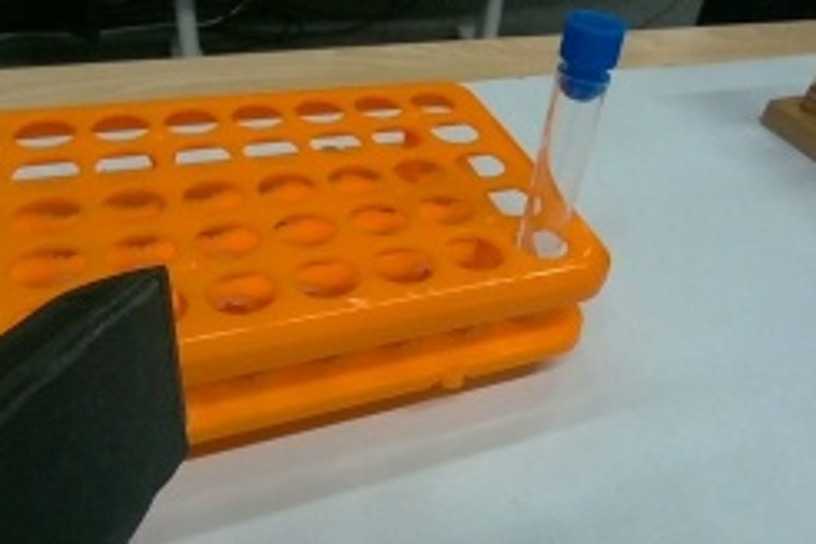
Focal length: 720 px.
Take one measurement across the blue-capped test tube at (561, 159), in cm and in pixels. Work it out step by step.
Real size ≈ 7.1 cm
Opposite edges: (539, 252), (599, 11)
Apparent size = √((599 - 539)² + (252 - 11)²) = 248 px
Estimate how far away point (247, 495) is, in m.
0.197
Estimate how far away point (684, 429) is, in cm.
23.6
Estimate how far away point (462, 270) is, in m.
0.207
